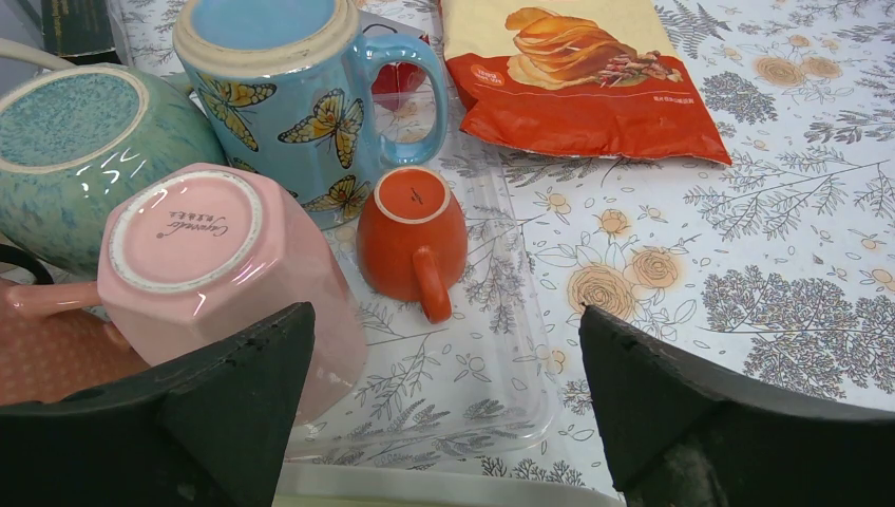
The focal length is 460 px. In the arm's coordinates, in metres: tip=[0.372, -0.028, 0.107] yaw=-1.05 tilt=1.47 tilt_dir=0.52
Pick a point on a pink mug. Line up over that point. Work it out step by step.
Pink mug: at (201, 263)
Where the gripper would land: (440, 401)
Offset right in the image ≈ -0.075 m
Offset up in the image ≈ 0.008 m
Image right, in the arm's axes = (cos(yaw), sin(yaw)) = (cos(-1.05), sin(-1.05)) = (0.498, -0.867)
Image up, in the arm's axes = (-sin(yaw), cos(yaw)) = (0.867, 0.498)
Move = offset right × image right + offset up × image up = -0.075 × (0.498, -0.867) + 0.008 × (0.867, 0.498) = (-0.030, 0.069) m
Goal = tip + move = (0.372, -0.028) + (-0.030, 0.069) = (0.342, 0.041) m
Distance to move = √((-0.030)² + 0.069²) = 0.075 m
Lined up already (within 0.02 m)? 0.075 ≥ 0.02, so no
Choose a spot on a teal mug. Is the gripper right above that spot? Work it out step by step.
Teal mug: at (74, 137)
Where the gripper would land: (440, 401)
Offset right in the image ≈ -0.168 m
Offset up in the image ≈ 0.092 m
Image right, in the arm's axes = (cos(yaw), sin(yaw)) = (cos(-1.05), sin(-1.05)) = (0.498, -0.867)
Image up, in the arm's axes = (-sin(yaw), cos(yaw)) = (0.867, 0.498)
Move = offset right × image right + offset up × image up = -0.168 × (0.498, -0.867) + 0.092 × (0.867, 0.498) = (-0.004, 0.191) m
Goal = tip + move = (0.372, -0.028) + (-0.004, 0.191) = (0.368, 0.163) m
Distance to move = √((-0.004)² + 0.191²) = 0.191 m
Lined up (within 0.02 m)? 0.191 ≥ 0.02, so no
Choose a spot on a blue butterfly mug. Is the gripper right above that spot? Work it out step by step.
Blue butterfly mug: at (285, 95)
Where the gripper would land: (440, 401)
Offset right in the image ≈ -0.070 m
Offset up in the image ≈ 0.101 m
Image right, in the arm's axes = (cos(yaw), sin(yaw)) = (cos(-1.05), sin(-1.05)) = (0.498, -0.867)
Image up, in the arm's axes = (-sin(yaw), cos(yaw)) = (0.867, 0.498)
Move = offset right × image right + offset up × image up = -0.070 × (0.498, -0.867) + 0.101 × (0.867, 0.498) = (0.053, 0.111) m
Goal = tip + move = (0.372, -0.028) + (0.053, 0.111) = (0.425, 0.083) m
Distance to move = √(0.053² + 0.111²) = 0.123 m
Lined up (within 0.02 m)? 0.123 ≥ 0.02, so no
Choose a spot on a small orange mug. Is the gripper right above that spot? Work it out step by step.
Small orange mug: at (411, 238)
Where the gripper would land: (440, 401)
Offset right in the image ≈ -0.015 m
Offset up in the image ≈ 0.064 m
Image right, in the arm's axes = (cos(yaw), sin(yaw)) = (cos(-1.05), sin(-1.05)) = (0.498, -0.867)
Image up, in the arm's axes = (-sin(yaw), cos(yaw)) = (0.867, 0.498)
Move = offset right × image right + offset up × image up = -0.015 × (0.498, -0.867) + 0.064 × (0.867, 0.498) = (0.048, 0.045) m
Goal = tip + move = (0.372, -0.028) + (0.048, 0.045) = (0.420, 0.017) m
Distance to move = √(0.048² + 0.045²) = 0.066 m
Lined up (within 0.02 m)? 0.066 ≥ 0.02, so no
